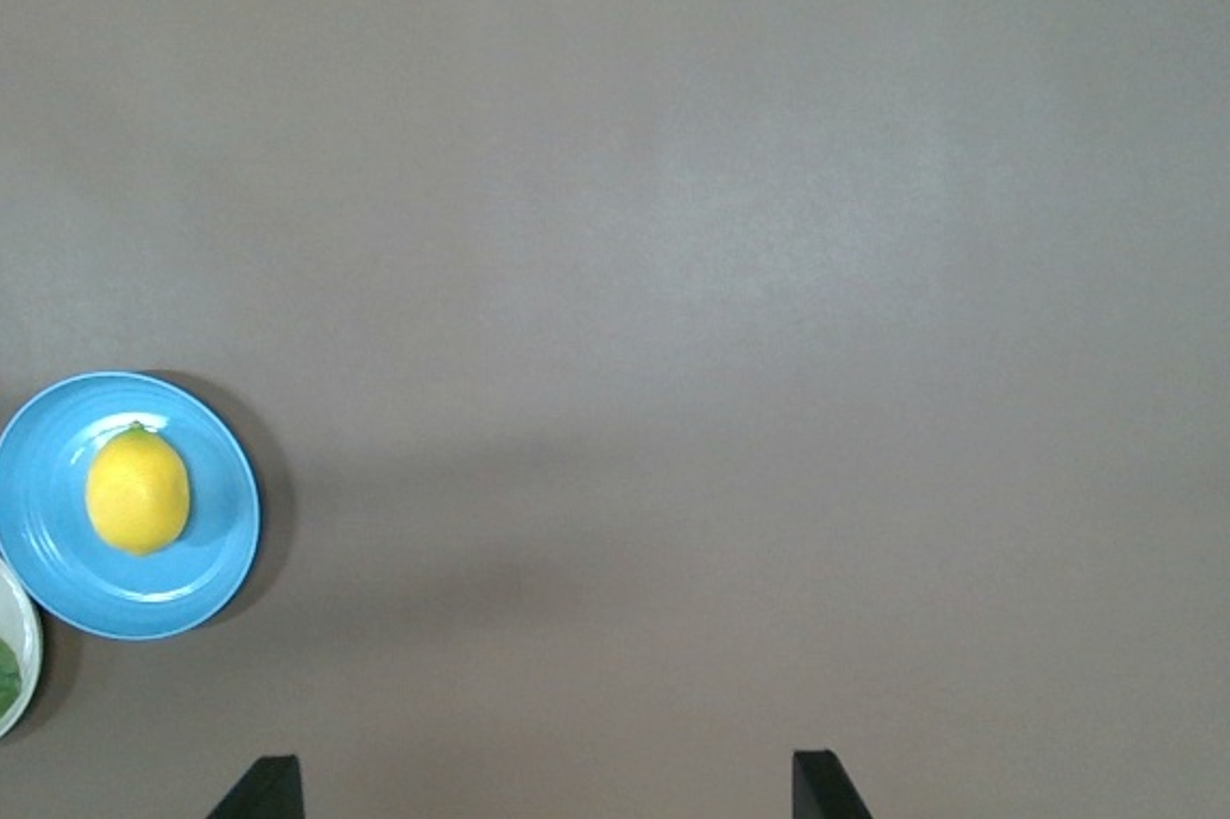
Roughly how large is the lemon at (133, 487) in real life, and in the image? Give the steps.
Physical size: about 7.8 cm
Endpoints: (107, 443), (167, 542)
Size in the image = sqrt((167 - 107)^2 + (542 - 443)^2) = 116 px
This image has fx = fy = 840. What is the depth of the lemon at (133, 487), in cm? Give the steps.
Distance = focal length * physical size / size in the image = 840 * 7.8 / 116 = 56.5 cm
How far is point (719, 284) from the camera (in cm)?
58.8
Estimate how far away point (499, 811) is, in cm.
65.3
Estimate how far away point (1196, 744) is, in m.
0.63
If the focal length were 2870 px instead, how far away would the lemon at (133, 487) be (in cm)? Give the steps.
Distance = focal length * physical size / size in the image = 2870 * 7.8 / 116 = 193.0 cm
